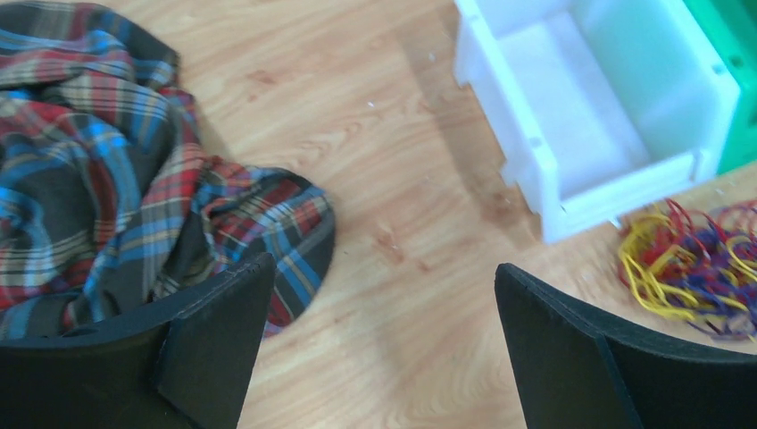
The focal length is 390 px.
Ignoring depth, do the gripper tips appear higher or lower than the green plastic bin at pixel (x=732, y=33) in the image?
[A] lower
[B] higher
A
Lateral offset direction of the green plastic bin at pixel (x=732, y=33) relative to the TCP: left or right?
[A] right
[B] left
A
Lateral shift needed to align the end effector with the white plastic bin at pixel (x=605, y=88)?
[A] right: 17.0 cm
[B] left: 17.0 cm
A
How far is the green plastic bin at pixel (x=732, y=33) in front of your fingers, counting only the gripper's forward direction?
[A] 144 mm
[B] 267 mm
A
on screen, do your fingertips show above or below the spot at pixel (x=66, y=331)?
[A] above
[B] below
A
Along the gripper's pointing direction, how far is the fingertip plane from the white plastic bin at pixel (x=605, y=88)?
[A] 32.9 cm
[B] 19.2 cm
B
